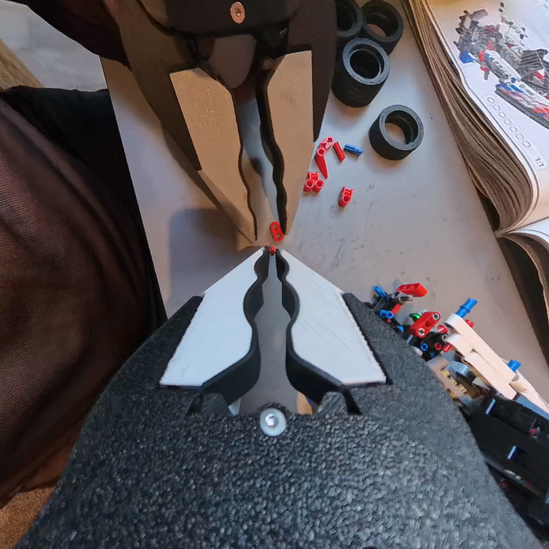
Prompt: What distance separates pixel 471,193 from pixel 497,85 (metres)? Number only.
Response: 0.095

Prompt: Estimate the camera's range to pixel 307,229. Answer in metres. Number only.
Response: 0.186

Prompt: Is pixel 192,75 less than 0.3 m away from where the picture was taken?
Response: yes

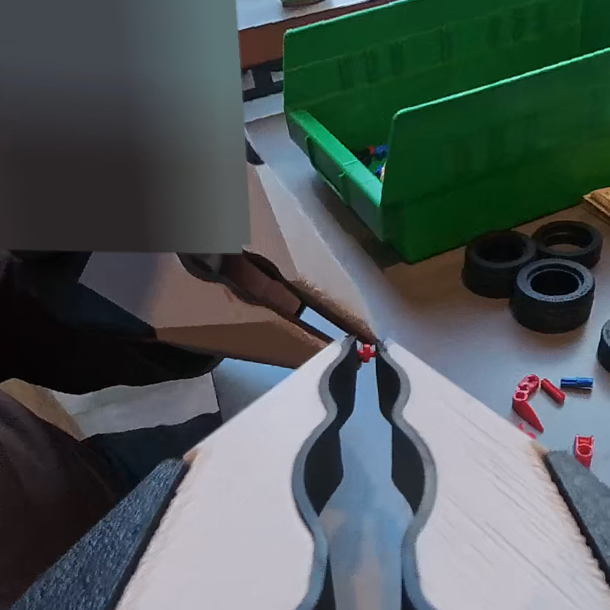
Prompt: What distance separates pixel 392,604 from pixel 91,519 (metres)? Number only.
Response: 0.175

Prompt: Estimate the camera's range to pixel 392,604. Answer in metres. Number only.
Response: 0.210

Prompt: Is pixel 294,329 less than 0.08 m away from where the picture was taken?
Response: no

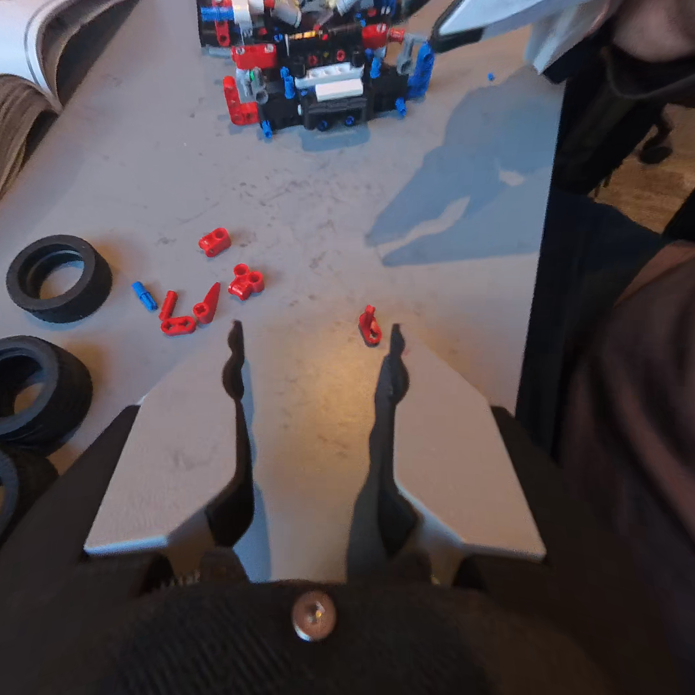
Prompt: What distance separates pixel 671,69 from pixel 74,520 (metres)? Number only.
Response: 0.304

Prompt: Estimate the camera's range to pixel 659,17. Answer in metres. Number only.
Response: 0.176

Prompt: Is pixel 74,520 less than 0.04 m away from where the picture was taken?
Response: no

